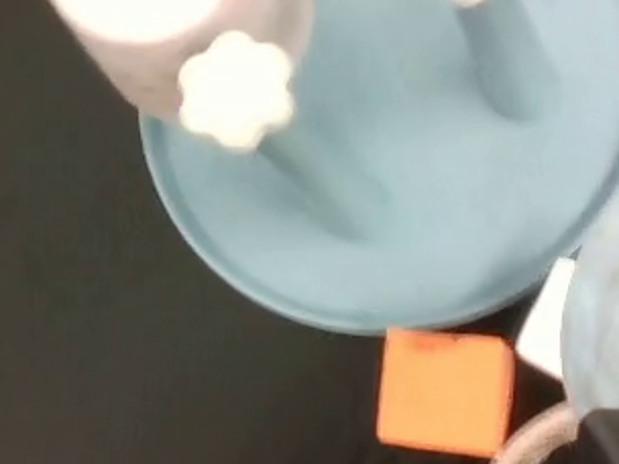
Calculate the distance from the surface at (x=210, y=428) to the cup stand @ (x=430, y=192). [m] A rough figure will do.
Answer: 0.12
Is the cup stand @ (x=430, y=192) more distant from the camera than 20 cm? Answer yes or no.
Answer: yes
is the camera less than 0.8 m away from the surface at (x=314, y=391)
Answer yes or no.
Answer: yes
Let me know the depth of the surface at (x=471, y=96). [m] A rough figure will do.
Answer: 0.46
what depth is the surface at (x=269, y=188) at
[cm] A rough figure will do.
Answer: 47
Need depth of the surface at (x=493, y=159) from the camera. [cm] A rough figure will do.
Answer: 45
